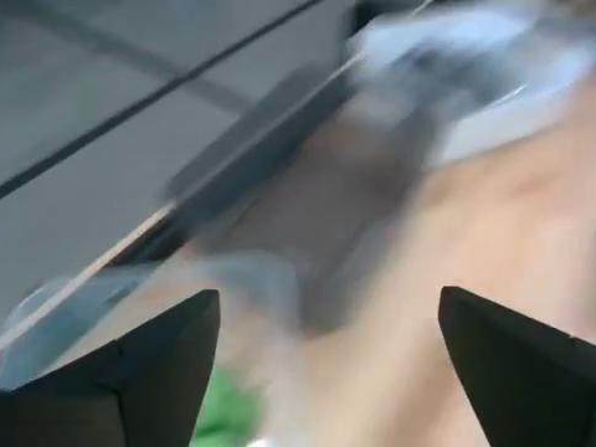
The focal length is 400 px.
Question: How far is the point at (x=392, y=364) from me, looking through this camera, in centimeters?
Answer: 26.9 cm.

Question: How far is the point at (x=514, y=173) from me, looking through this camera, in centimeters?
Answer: 38.6 cm.

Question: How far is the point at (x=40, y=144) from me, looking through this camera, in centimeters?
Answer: 163.5 cm.

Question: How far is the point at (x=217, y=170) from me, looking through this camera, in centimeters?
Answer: 31.3 cm.

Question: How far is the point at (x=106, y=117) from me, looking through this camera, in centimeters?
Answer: 174.3 cm.

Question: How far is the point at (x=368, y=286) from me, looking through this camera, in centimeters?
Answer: 30.7 cm.

